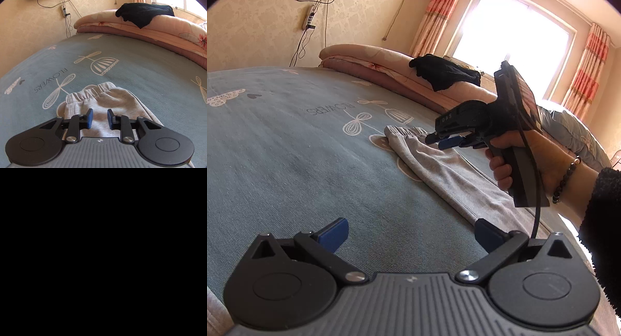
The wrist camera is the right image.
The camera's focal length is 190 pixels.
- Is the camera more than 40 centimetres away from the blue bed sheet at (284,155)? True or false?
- false
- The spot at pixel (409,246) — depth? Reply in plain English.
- It's roughly 18.1 centimetres from the lens.
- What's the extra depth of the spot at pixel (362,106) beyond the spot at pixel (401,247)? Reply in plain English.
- Something like 29.3 centimetres.
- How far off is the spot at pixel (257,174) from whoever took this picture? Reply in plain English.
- Its depth is about 16.3 centimetres.
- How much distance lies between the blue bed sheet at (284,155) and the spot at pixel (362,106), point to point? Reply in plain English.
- I get 30.3 centimetres.
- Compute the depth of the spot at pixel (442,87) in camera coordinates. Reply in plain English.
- Depth: 72.3 centimetres.
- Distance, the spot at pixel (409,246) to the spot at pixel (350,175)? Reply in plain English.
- It's about 11.5 centimetres.
